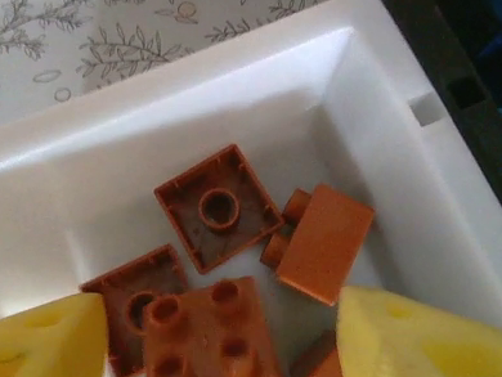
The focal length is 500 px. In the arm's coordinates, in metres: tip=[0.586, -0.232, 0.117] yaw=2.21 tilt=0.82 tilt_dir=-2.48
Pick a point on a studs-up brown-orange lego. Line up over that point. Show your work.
Studs-up brown-orange lego: at (215, 357)
Spot straight below the gripper: (226, 317)
Offset right in the image ≈ -0.004 m
Offset up in the image ≈ -0.010 m
Image right, in the arm's axes = (cos(yaw), sin(yaw)) = (cos(2.21), sin(2.21)) = (-0.597, 0.803)
Image up, in the arm's axes = (-sin(yaw), cos(yaw)) = (-0.803, -0.597)
Move = offset right × image right + offset up × image up = -0.004 × (-0.597, 0.803) + (-0.010) × (-0.803, -0.597) = (0.010, 0.003) m
Goal = tip + move = (0.586, -0.232) + (0.010, 0.003) = (0.596, -0.229) m
Length of the move = √(0.010² + 0.003²) = 0.010 m
Lined up before moving (within 0.02 m)? 0.010 < 0.02, so yes
